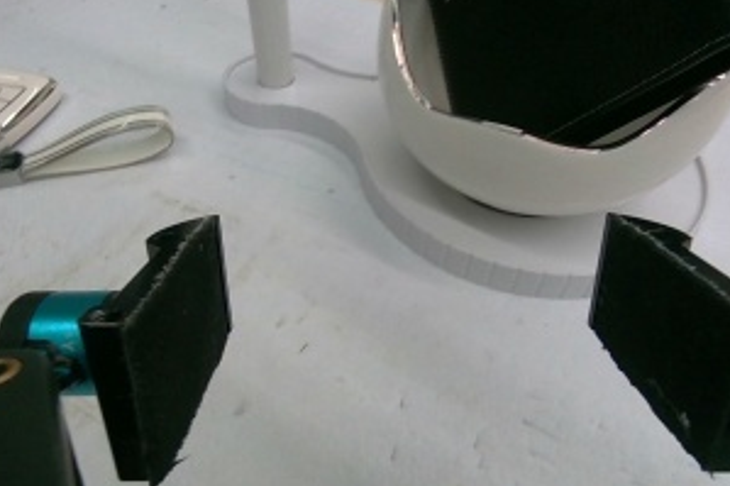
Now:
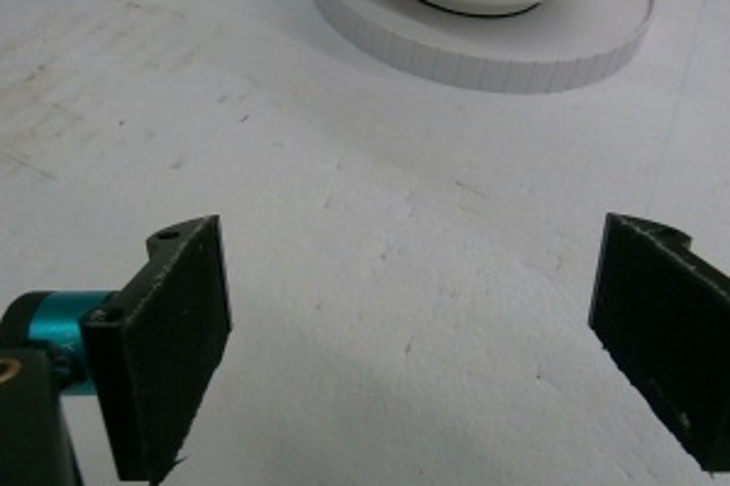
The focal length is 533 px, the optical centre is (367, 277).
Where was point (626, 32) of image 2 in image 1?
[682, 225]
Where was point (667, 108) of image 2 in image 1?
out of view
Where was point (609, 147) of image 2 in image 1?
hidden
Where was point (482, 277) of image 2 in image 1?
out of view
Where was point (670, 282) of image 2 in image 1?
on the gripper
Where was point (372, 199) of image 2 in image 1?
[439, 446]
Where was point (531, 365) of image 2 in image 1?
out of view
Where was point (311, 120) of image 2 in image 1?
[370, 346]
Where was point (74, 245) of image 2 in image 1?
out of view
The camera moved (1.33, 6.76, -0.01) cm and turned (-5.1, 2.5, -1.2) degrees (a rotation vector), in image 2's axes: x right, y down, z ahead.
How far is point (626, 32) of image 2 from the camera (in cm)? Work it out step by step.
Match in image 1: (682, 225)
Lens distortion: small
Without the rotation = (682, 225) rotated by (5.1, -2.5, 1.2) degrees = (656, 185)
Disparity in y = 185 − 32 = 153 px
Pixels from centre = 185 − 277 = -92 px
Depth = (focal length × move down − pixels from centre × move ahead) ÷ disparity = (533 × 6.76 − (-92) × (-0.01)) ÷ 153 = (3603.08 − 0.92) ÷ 153 = 3602.16 ÷ 153 = 23.5 cm
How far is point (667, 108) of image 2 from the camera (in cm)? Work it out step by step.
Match in image 1: out of view, so can't triangulate
Depth by eye ≈ 22.4 cm
